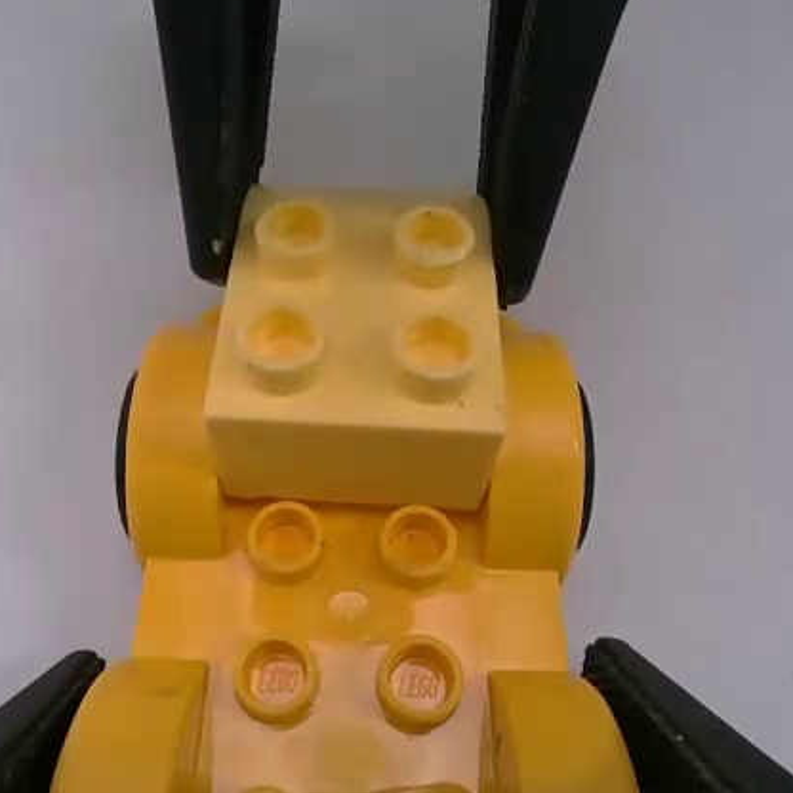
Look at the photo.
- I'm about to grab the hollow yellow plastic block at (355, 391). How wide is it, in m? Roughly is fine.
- 0.03 metres.
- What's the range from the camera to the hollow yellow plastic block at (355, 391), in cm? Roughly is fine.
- 8 centimetres.
